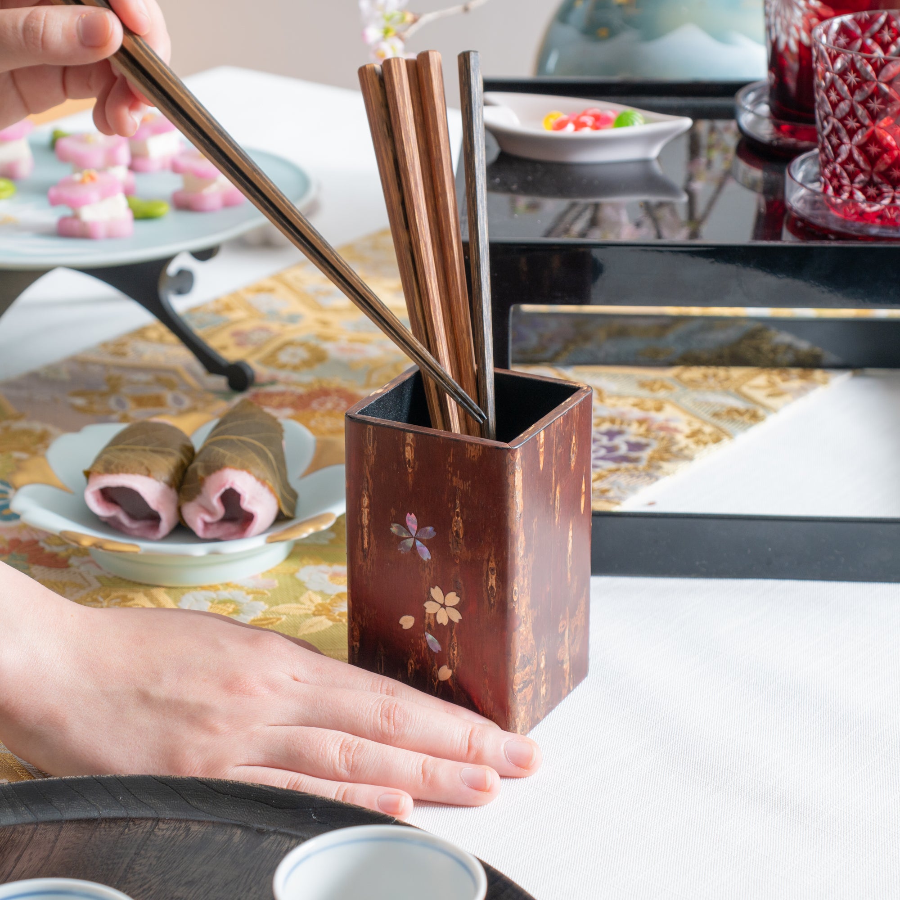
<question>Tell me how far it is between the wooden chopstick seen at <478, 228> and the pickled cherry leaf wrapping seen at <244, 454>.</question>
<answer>15.3 centimetres</answer>
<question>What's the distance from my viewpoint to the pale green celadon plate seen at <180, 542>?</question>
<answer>63.9 centimetres</answer>
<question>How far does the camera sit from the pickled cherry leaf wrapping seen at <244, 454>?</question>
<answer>63.4 centimetres</answer>
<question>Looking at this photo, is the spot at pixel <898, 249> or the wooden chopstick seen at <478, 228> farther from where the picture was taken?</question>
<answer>the spot at pixel <898, 249></answer>
